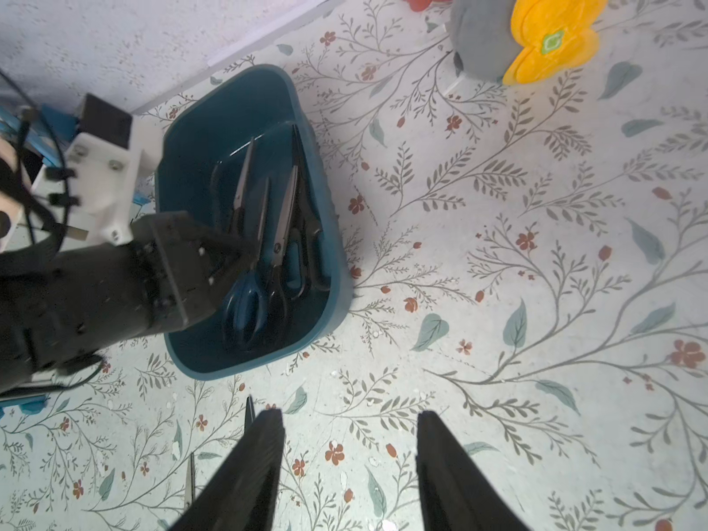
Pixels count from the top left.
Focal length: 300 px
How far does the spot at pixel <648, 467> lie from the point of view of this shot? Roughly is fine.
The camera is 18cm from the spot at pixel <648, 467>.
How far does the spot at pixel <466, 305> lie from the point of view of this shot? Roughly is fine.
The camera is 23cm from the spot at pixel <466, 305>.
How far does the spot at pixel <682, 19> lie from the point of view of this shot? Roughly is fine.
The camera is 22cm from the spot at pixel <682, 19>.
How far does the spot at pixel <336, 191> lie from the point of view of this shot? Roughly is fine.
The camera is 29cm from the spot at pixel <336, 191>.
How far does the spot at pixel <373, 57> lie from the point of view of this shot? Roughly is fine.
The camera is 31cm from the spot at pixel <373, 57>.
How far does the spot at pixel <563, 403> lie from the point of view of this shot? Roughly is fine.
The camera is 20cm from the spot at pixel <563, 403>.
